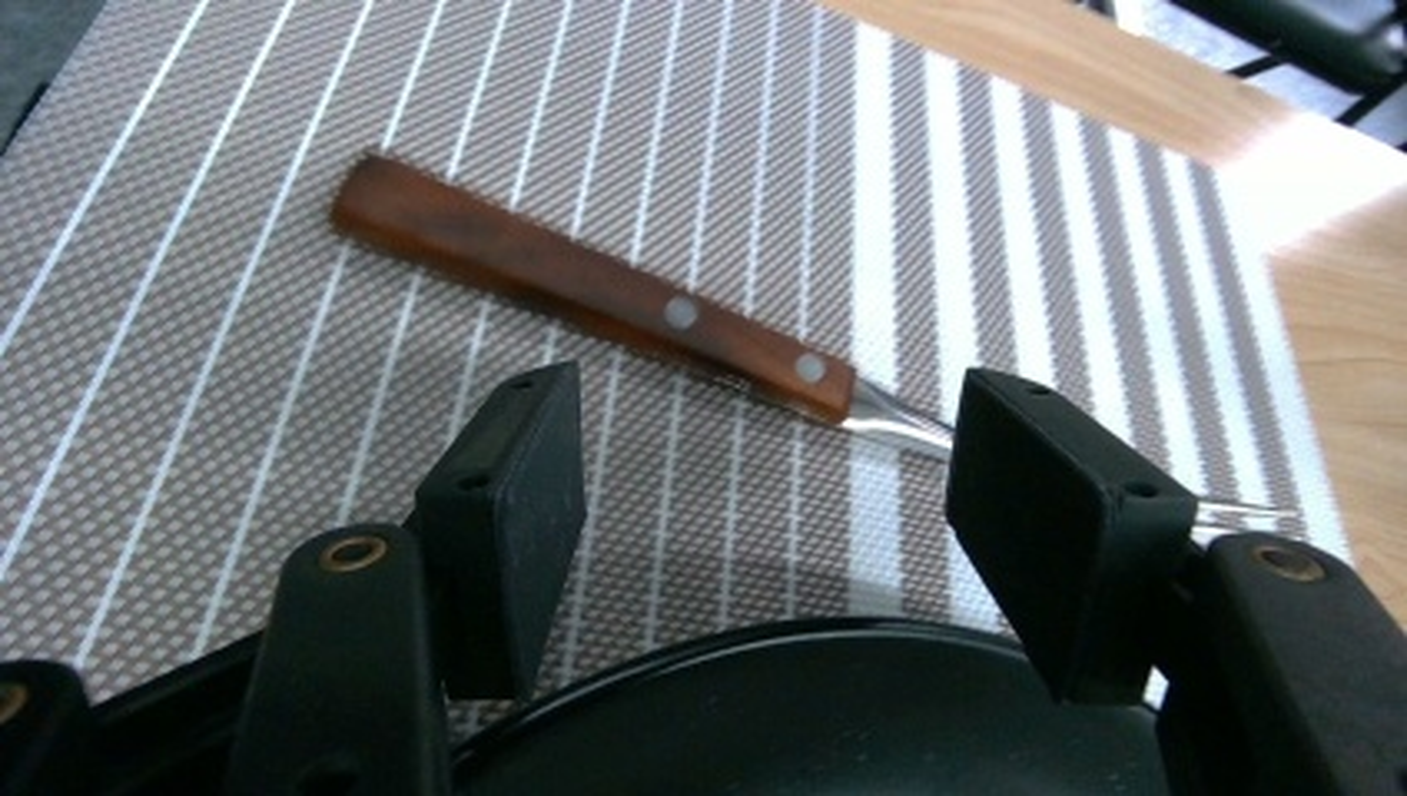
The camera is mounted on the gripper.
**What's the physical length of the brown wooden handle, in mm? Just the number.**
100

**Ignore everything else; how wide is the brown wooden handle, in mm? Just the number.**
14

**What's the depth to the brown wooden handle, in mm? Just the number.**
126

